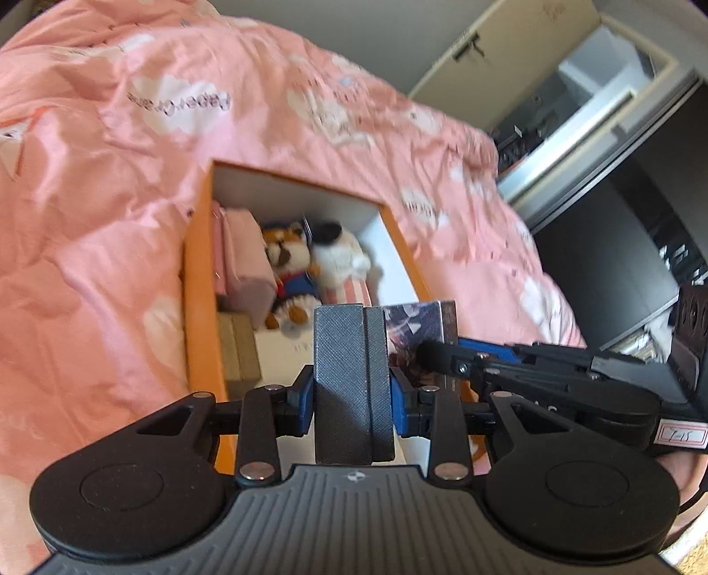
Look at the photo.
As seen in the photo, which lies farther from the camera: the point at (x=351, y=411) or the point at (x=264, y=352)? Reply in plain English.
Between the point at (x=351, y=411) and the point at (x=264, y=352), the object deeper in the scene is the point at (x=264, y=352).
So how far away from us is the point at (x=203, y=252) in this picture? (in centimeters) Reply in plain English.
Seen from the camera, the point at (x=203, y=252) lies at a depth of 23.0 cm.
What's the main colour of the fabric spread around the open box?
The fabric is mainly pink.
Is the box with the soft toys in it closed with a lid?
No, the box is open.
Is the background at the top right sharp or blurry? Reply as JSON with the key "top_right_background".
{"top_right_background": "blurry"}
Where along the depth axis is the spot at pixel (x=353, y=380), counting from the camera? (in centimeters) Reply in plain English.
The camera depth at the spot at pixel (x=353, y=380) is 13.0 cm.
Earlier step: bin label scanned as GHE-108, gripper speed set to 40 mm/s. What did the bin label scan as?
The bin label scanned as GHE-108.
